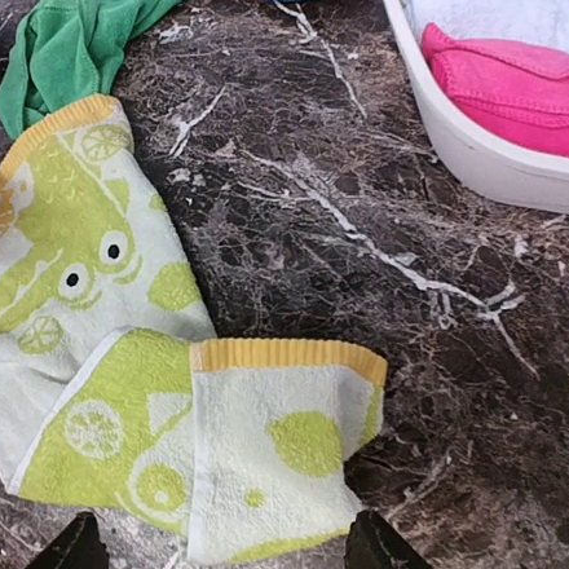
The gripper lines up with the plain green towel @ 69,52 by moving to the left.
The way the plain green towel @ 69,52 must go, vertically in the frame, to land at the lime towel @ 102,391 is down.
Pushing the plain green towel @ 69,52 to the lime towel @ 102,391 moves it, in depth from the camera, closer
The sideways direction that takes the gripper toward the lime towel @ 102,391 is left.
